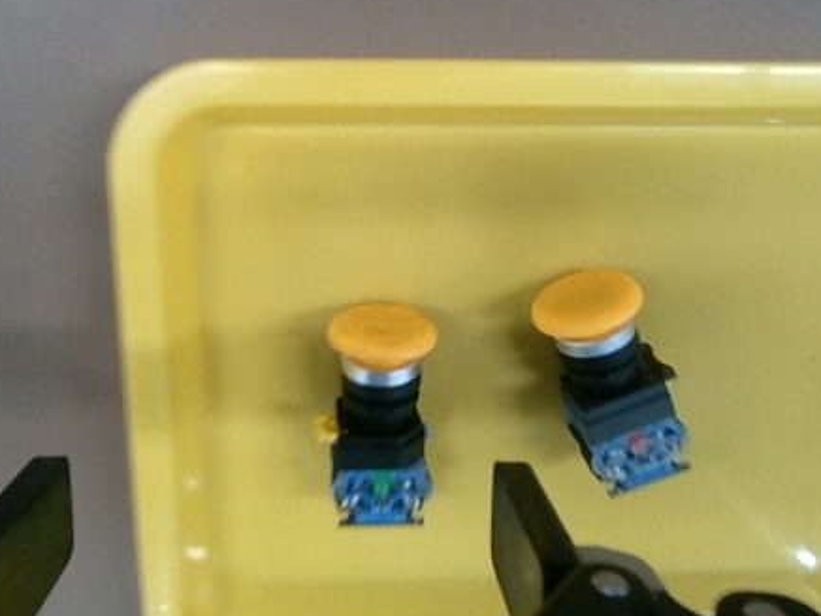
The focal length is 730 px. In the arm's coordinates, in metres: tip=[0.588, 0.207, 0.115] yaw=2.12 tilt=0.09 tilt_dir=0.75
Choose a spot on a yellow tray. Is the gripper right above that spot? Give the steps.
Yellow tray: at (149, 255)
Going straight down, the gripper lands at: (300, 314)
Offset right in the image ~ -0.048 m
Offset up in the image ~ 0.031 m
Image right, in the arm's axes = (cos(yaw), sin(yaw)) = (cos(2.12), sin(2.12)) = (-0.522, 0.853)
Image up, in the arm's axes = (-sin(yaw), cos(yaw)) = (-0.853, -0.522)
Move = offset right * image right + offset up * image up = -0.048 * (-0.522, 0.853) + 0.031 * (-0.853, -0.522) = (-0.001, -0.057) m
Goal = tip + move = (0.588, 0.207) + (-0.001, -0.057) = (0.587, 0.150) m
Length of the move = sqrt((-0.001)**2 + (-0.057)**2) = 0.057 m
Lined up (within 0.02 m)? 0.057 >= 0.02, so no
